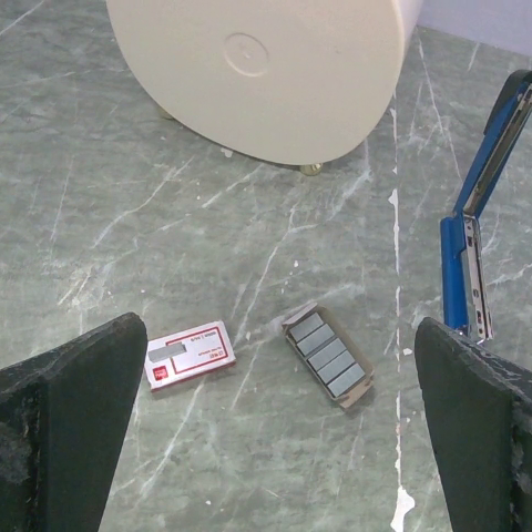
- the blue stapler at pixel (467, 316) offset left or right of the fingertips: Right 0.160 m.
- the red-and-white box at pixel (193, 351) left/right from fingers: Left 0.077 m.
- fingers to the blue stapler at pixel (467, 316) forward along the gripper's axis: 0.164 m.
